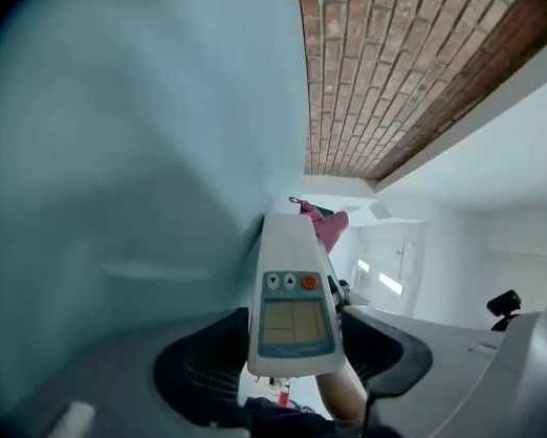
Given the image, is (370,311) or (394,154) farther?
(394,154)

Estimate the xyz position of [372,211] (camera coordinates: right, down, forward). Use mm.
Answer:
(1118, -105, 1595)

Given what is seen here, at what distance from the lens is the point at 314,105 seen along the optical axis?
0.602 m

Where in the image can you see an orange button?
(308, 281)

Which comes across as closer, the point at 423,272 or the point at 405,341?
the point at 405,341

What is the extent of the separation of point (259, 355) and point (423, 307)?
7.145ft

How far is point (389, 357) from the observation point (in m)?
0.039

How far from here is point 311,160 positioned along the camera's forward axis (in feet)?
3.801

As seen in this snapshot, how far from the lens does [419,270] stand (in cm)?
121.8

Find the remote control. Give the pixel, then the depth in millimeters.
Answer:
(292, 304), 83 millimeters

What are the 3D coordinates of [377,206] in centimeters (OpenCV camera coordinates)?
(106.0, -13.9, 141.9)

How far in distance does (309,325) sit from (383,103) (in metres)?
0.795

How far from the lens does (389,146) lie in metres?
0.752

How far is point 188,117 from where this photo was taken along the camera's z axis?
0.243 ft

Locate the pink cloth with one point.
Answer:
(322, 225)

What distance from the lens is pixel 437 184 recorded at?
778mm

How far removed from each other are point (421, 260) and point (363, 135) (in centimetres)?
148.3

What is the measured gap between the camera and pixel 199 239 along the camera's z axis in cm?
9.1

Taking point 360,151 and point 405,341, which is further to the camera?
point 360,151

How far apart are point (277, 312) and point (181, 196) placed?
8.0 centimetres
